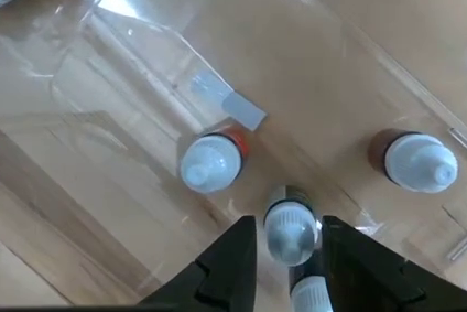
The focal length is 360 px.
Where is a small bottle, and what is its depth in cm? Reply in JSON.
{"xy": [216, 154], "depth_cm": 10.7}
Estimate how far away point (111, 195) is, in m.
0.16
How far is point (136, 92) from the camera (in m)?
0.15
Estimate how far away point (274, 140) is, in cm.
14.7
